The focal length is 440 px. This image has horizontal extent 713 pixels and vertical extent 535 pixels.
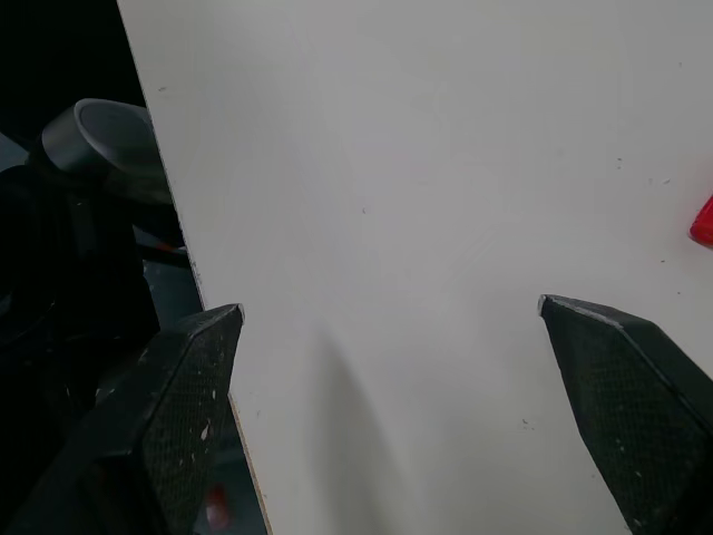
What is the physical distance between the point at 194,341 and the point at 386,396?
3.05 inches

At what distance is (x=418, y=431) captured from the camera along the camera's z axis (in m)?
0.13

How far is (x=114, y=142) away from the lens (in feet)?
1.25

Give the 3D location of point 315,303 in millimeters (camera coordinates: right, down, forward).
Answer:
(-12, 12, 152)

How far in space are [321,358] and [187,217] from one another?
82mm

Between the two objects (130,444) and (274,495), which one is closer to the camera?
(130,444)

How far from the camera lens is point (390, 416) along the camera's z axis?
5.27 inches

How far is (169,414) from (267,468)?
82 mm

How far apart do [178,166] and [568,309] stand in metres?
0.16

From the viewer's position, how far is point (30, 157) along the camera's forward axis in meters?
0.36

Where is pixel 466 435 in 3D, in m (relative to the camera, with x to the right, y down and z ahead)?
(0.033, 0.048, 0.124)

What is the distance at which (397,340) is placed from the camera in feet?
0.47

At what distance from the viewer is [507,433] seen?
11.8 centimetres

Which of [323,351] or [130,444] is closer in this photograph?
[130,444]

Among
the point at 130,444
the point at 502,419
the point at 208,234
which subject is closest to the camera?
the point at 130,444

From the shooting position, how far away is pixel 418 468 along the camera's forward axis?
126 millimetres

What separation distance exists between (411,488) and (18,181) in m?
0.39

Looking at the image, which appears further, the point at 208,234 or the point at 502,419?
the point at 208,234

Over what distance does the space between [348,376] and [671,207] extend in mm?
121

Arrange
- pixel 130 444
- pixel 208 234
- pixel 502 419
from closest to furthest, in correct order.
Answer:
1. pixel 130 444
2. pixel 502 419
3. pixel 208 234

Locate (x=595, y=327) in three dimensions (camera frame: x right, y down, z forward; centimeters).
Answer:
(4.5, 1.1, 8.0)

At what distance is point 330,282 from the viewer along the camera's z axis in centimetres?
15.4

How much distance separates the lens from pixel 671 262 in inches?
5.37
